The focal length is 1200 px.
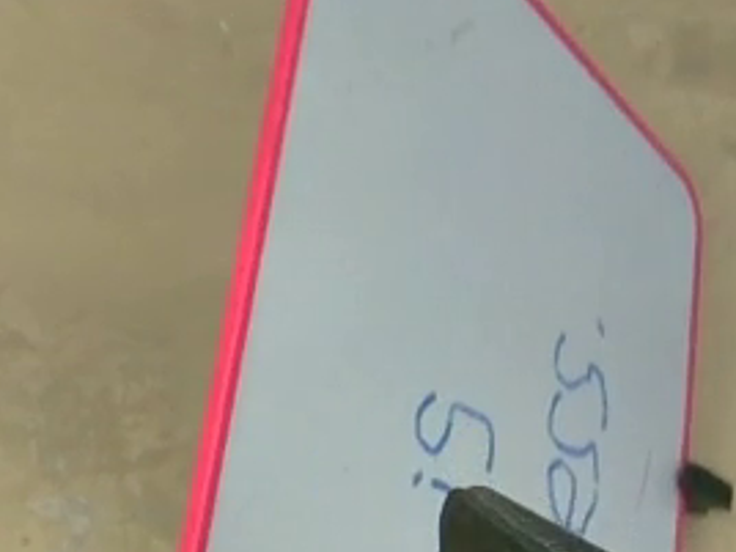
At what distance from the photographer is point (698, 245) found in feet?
2.001

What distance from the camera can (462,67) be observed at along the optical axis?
440 mm

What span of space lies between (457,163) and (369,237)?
0.211 ft

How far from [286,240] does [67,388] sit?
257 mm

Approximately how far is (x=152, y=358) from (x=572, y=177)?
209 millimetres

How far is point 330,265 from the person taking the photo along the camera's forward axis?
0.358 metres

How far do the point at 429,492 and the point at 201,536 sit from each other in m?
0.112

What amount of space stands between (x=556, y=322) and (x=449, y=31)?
11.8 centimetres

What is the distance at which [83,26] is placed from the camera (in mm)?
649

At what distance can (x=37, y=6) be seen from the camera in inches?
25.60

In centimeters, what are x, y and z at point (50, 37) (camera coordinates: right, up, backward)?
(-17.2, 13.1, -64.2)

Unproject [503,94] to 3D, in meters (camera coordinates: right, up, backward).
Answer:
(0.046, 0.065, -0.462)

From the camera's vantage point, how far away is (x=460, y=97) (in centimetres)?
43.5

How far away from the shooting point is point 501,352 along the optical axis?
0.438 meters

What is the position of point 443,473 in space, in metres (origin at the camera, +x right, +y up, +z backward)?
(0.023, -0.064, -0.398)

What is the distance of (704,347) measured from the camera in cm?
62.0

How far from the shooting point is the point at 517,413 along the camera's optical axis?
1.455 feet
